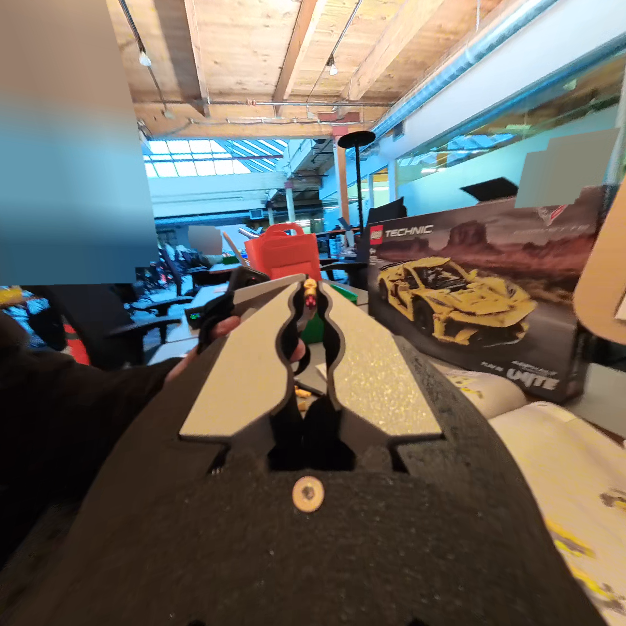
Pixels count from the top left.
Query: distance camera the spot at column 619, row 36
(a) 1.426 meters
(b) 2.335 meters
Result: (b) 2.335 meters
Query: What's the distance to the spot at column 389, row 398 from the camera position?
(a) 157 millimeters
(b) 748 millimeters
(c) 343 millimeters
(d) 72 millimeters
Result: (d) 72 millimeters
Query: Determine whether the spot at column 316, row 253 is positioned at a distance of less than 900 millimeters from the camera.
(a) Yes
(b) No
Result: (b) No
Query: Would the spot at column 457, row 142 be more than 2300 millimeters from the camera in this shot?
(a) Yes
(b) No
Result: (a) Yes
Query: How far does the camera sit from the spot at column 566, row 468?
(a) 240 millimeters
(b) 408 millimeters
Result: (a) 240 millimeters
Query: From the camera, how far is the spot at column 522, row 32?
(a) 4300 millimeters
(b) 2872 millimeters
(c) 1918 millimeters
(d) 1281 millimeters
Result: (b) 2872 millimeters
